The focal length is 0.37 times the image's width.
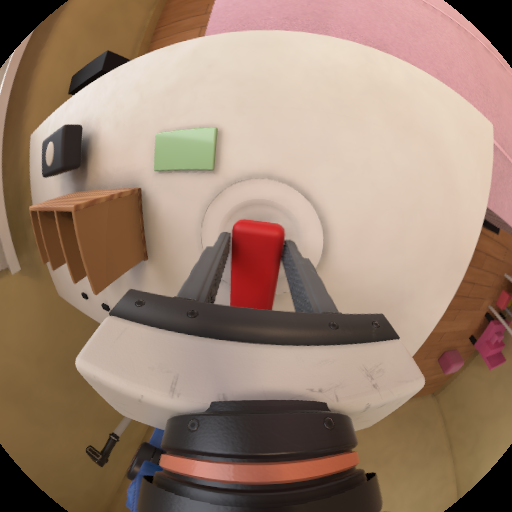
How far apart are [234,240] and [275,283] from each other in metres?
0.066

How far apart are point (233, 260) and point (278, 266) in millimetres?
48

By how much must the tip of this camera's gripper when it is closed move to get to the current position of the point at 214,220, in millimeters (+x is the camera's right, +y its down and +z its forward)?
(-57, -37, 44)

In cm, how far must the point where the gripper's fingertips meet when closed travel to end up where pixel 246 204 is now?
6.3

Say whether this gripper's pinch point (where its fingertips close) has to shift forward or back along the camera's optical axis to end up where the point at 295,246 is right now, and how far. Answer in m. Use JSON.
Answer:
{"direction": "back", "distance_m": 0.020}

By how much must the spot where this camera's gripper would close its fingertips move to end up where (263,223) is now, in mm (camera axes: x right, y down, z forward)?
(7, -22, -18)

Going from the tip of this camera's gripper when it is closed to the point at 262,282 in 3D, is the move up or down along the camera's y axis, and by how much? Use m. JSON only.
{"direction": "down", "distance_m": 0.040}

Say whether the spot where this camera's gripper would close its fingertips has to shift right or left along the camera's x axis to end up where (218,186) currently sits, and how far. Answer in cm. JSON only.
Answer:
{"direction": "left", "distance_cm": 5.1}

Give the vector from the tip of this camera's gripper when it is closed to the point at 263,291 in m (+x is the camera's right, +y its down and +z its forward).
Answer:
(0.008, 0.051, 0.005)

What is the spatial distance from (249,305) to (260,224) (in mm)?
99

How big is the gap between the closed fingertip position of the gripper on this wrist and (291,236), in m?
0.061

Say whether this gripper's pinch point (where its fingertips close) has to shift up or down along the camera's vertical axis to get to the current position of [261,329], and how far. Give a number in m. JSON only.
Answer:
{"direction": "down", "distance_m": 0.038}

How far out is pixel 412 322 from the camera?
0.898 feet

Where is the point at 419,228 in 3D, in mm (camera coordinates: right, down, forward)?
(241, -41, 208)

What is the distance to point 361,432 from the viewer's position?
1396 mm

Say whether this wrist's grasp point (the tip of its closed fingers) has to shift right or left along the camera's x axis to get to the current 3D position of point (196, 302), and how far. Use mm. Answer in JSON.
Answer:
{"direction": "left", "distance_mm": 26}

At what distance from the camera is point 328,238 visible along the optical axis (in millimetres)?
243

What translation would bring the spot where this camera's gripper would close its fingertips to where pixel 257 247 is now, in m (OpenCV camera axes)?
(0.001, 0.002, -0.018)

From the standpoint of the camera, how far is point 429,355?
123.2cm

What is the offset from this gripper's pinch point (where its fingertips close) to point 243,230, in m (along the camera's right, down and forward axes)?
(-0.013, -0.014, -0.022)
